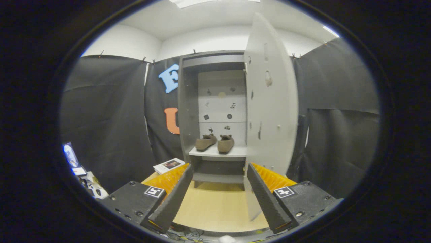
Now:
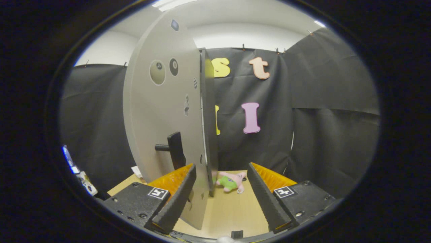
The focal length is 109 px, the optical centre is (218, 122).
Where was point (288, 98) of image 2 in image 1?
[304, 99]
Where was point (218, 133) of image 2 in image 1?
hidden
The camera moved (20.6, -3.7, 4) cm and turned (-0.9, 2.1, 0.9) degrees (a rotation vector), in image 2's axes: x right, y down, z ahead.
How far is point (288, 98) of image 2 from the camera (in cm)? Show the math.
Match in image 1: (304, 99)
Lens distortion: too large to triangulate
Depth by eye ≈ 83.3 cm
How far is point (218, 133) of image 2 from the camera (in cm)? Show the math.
Match in image 1: hidden, so can't triangulate
Depth by eye ≈ 101.0 cm
